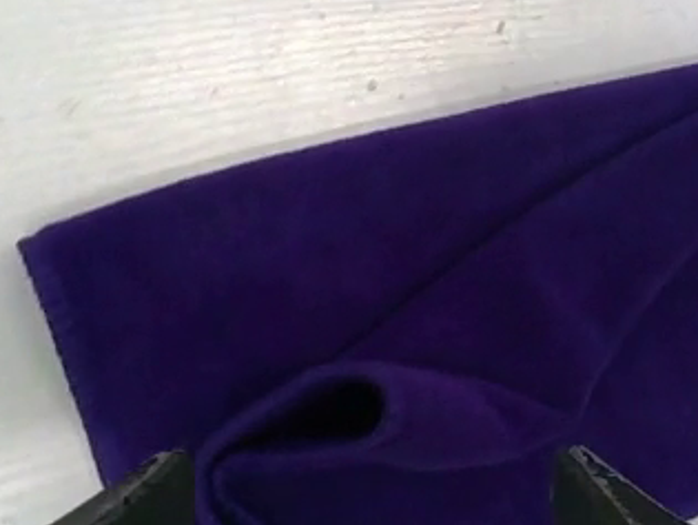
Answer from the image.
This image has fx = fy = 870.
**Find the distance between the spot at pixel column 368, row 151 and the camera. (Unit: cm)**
24.7 centimeters

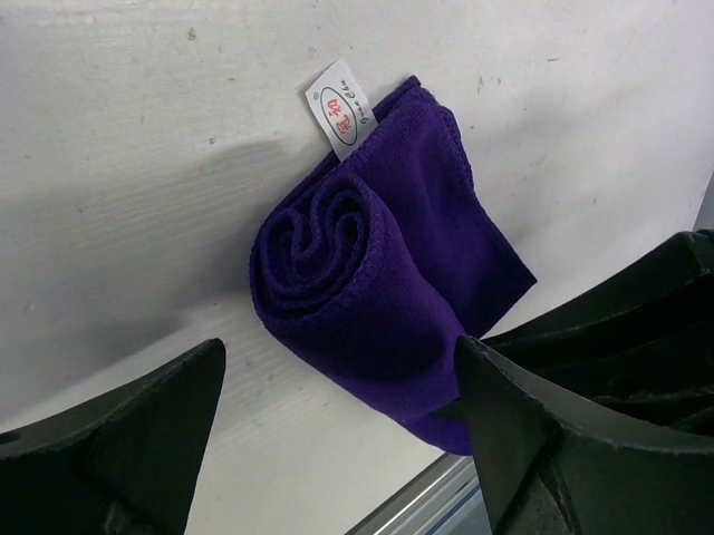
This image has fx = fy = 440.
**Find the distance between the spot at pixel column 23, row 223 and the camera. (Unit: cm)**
11.8 centimeters

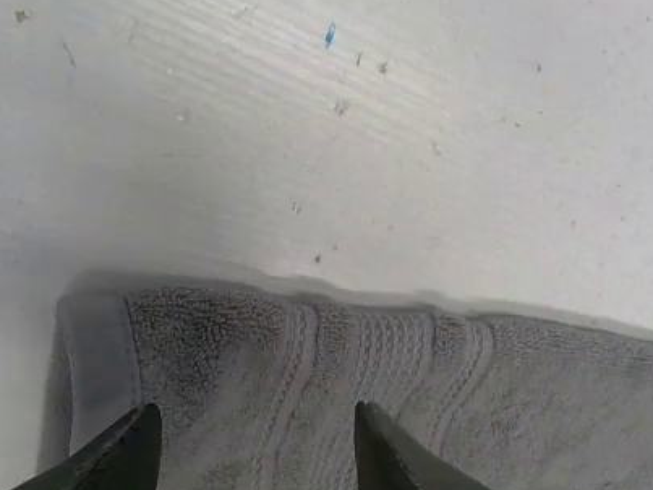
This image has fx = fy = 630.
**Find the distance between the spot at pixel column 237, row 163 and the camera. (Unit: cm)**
17.7 centimeters

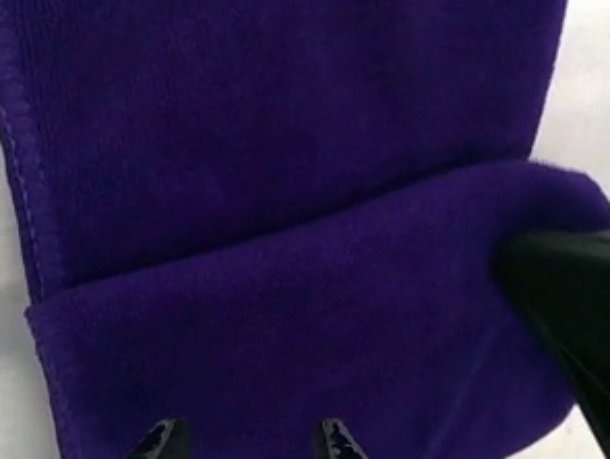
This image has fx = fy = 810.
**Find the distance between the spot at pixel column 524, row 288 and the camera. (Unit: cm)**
20.2 centimeters

